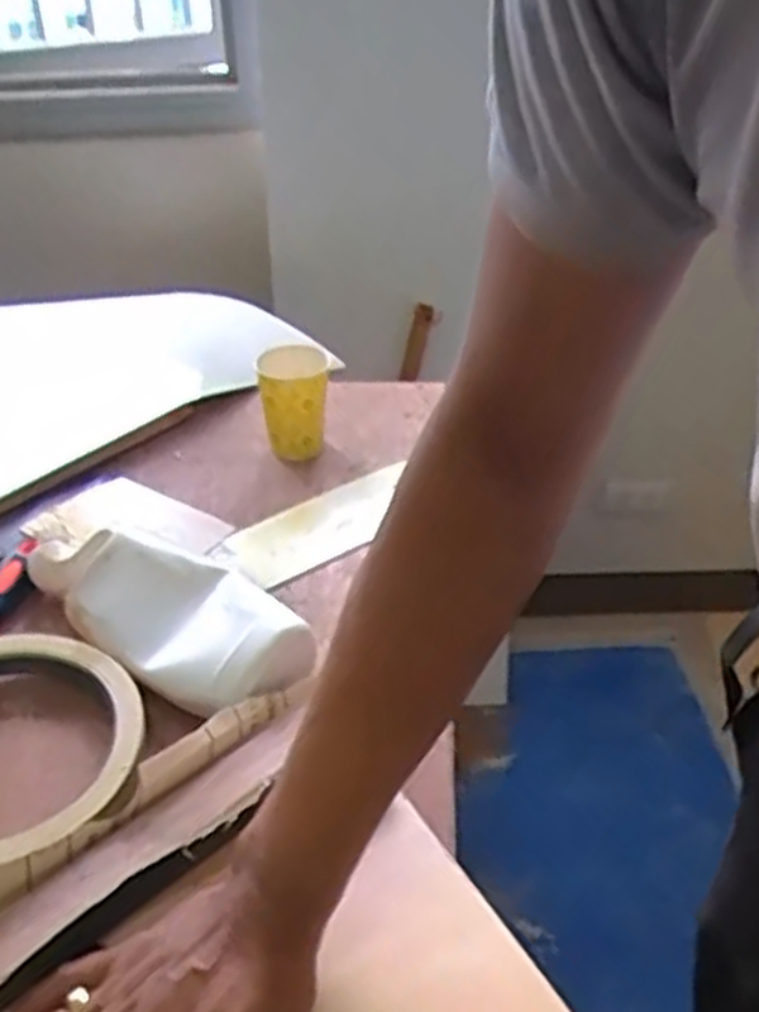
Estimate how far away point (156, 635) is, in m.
0.690
